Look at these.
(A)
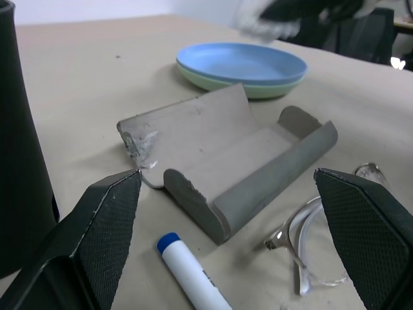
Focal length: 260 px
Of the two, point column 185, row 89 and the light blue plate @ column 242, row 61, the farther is the light blue plate @ column 242, row 61.
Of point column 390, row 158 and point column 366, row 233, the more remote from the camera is point column 390, row 158.
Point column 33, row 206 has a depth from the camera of 121mm.
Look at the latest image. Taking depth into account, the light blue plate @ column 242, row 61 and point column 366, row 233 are 415mm apart.
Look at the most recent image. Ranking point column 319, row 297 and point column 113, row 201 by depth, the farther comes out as point column 319, row 297.
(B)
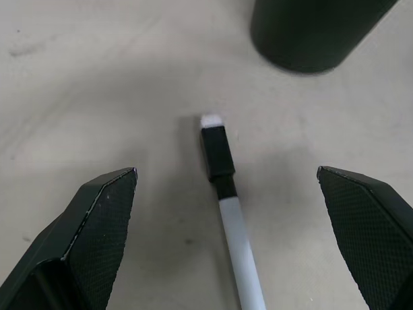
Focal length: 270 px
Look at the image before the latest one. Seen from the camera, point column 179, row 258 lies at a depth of 132mm.
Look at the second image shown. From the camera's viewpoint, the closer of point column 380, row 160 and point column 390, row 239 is point column 390, row 239.
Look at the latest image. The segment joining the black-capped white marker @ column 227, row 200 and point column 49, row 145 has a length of 90mm.
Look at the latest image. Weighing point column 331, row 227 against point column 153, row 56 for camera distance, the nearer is point column 331, row 227.
